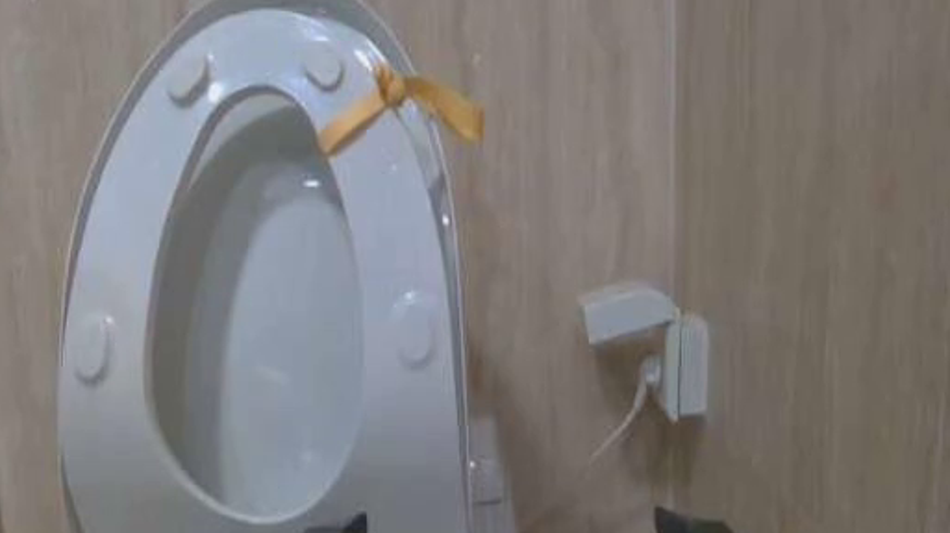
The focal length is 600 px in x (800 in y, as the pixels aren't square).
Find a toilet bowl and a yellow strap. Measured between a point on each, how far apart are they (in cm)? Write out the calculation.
Toilet bowl: at (260, 382), depth: about 61.6 cm
Yellow strap: at (437, 100), depth: about 55.1 cm
Gap across the image: about 27.3 cm
Depth gap = 61.6 - 55.1 = 6.5 cm
Straight-line distance = sqrt(gap across the image^2 + depth gap^2) = sqrt(27.3^2 + 6.5^2) = 28.1 cm
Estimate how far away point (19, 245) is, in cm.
90.0
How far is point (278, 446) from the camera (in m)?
0.617
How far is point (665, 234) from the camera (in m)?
0.884
